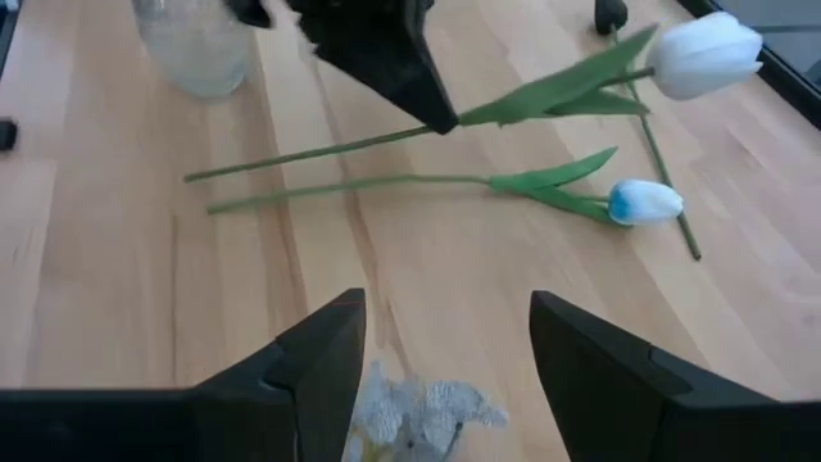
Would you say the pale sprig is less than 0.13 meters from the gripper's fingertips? Yes.
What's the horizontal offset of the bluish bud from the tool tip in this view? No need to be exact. Right 0.15 meters.
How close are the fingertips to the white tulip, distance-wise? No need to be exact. 0.22 meters.
